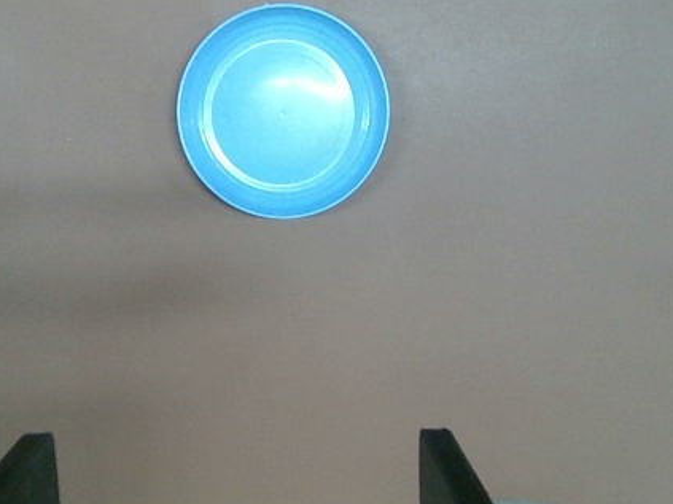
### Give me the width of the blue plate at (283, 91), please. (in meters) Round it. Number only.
0.20

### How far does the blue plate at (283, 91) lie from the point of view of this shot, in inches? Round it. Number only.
23

